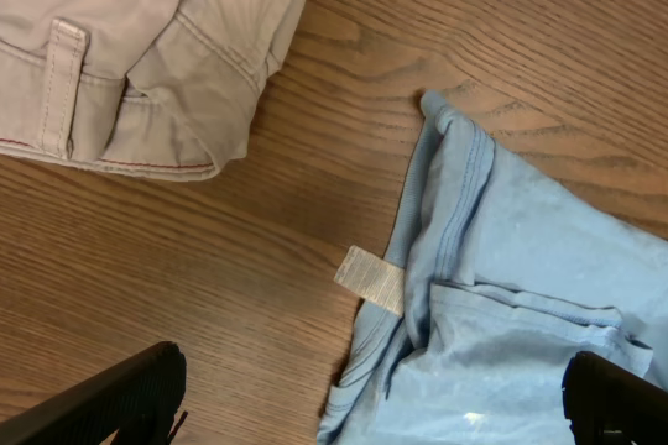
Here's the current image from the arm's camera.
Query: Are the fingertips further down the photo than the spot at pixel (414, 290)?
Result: yes
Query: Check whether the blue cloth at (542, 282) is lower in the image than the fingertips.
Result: no
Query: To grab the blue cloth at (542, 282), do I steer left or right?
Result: right
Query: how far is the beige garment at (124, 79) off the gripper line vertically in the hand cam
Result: 0.053 m up
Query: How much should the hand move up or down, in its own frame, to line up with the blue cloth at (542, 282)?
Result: 0.070 m down
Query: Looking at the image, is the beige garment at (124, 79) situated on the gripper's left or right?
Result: left
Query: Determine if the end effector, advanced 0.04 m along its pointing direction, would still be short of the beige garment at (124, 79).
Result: yes
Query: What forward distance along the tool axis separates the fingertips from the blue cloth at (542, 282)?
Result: 0.137 m
